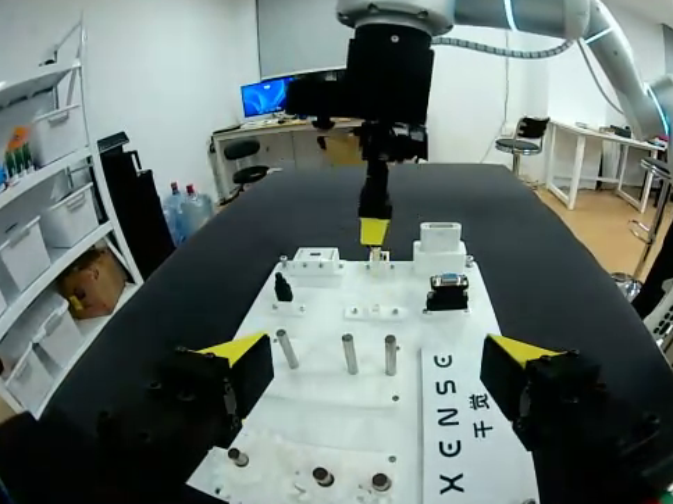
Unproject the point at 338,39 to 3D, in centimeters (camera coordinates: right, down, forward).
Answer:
(-5.3, -226.9, 255.1)

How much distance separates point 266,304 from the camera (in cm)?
31.6

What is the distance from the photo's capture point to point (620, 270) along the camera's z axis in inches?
49.94

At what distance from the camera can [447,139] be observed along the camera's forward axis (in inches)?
107.87

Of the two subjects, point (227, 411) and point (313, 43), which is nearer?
point (227, 411)

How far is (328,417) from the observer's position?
0.628 feet

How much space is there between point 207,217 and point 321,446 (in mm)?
1966

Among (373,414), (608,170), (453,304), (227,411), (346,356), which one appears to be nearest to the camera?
(227,411)

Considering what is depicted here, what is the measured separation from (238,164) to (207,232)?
2.55 m

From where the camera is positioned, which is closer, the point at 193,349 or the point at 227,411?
the point at 227,411

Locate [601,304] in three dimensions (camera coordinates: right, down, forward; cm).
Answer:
(29.0, 6.7, 22.3)

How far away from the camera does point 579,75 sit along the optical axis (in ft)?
5.51

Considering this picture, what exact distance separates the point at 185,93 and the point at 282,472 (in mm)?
2730

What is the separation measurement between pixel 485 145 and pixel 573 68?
1.32 meters

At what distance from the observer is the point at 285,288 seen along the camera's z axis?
0.952ft

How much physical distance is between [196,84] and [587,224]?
145.62 inches

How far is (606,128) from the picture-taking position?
1703 mm

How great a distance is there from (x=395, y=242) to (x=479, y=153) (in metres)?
2.88

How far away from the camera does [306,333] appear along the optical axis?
0.892 feet

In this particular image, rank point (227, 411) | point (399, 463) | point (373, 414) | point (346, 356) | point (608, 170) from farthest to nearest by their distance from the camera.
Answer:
point (608, 170)
point (346, 356)
point (373, 414)
point (399, 463)
point (227, 411)

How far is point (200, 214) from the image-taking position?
6.059 ft

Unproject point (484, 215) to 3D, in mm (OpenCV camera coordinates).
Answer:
(249, -59, 448)

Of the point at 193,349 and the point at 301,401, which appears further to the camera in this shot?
the point at 193,349
